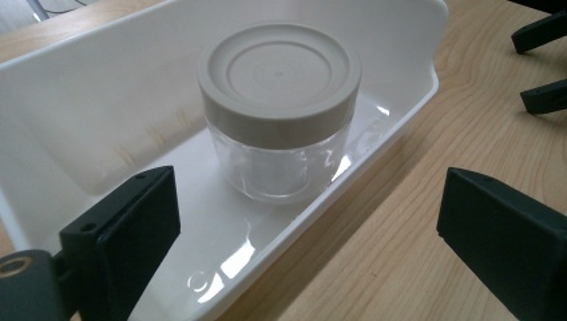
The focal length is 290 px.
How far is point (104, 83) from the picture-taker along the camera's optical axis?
17.1 centimetres

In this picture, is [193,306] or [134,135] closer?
[193,306]

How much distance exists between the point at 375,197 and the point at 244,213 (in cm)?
8.9

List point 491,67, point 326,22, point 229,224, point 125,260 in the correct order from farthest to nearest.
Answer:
point 491,67, point 326,22, point 229,224, point 125,260

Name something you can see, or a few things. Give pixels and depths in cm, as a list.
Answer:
- beige screw lid (278, 106): 12.8 cm
- shallow white tray (80, 100): 16.6 cm

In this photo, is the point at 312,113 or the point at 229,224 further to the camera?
the point at 229,224

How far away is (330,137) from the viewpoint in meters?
0.134

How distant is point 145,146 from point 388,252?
0.591ft

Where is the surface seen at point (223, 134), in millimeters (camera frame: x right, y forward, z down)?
(-27, 135, -12)

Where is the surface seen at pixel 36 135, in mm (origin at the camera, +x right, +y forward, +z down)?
(-132, 154, -13)

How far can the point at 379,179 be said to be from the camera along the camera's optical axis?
0.677ft

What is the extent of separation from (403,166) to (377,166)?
0.062 feet

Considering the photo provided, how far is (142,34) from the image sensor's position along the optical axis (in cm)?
17.2

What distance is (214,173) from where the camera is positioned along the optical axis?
209 mm

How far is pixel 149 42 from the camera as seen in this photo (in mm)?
176

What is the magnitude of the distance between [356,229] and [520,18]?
35.3cm

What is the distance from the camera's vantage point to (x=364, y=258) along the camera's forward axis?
173 mm

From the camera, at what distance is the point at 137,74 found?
182 millimetres
